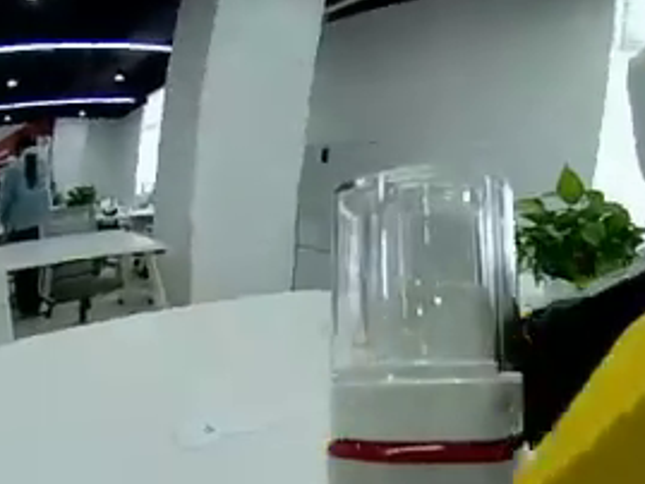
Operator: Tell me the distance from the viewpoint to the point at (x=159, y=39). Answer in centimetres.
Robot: 461.5 cm
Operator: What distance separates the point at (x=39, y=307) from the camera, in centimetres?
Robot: 310.1 cm
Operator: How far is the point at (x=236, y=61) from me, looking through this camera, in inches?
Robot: 107.0 in
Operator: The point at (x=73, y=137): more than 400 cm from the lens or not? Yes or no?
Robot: yes
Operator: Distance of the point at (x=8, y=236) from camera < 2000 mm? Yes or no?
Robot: no
